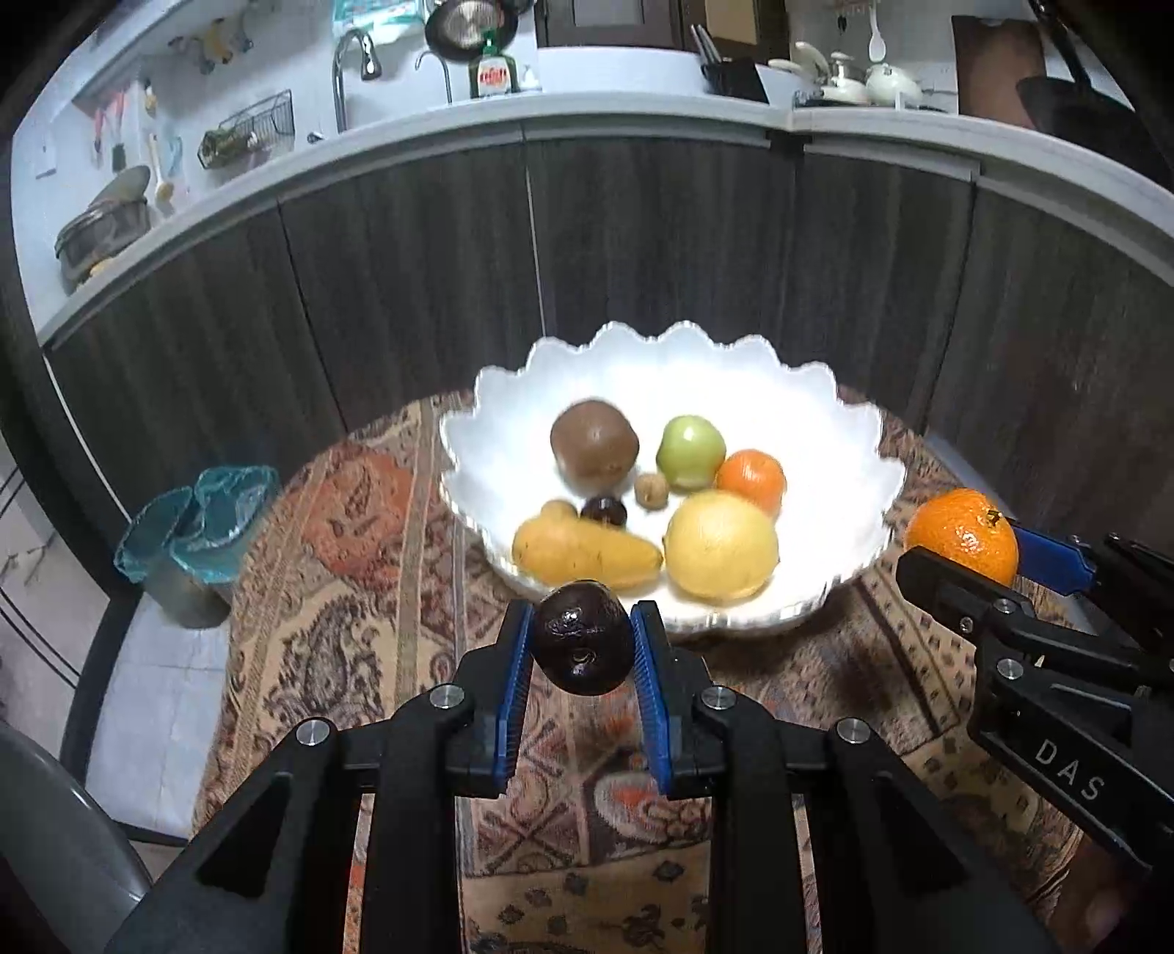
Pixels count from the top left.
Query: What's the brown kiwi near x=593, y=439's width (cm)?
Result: 5.3cm
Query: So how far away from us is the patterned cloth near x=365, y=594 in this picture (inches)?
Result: 9.9in
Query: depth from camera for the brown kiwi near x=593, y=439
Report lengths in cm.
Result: 27.9cm
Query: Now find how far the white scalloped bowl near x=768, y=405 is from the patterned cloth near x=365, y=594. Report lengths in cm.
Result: 31.9cm
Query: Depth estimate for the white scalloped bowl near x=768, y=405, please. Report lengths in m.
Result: 0.327m
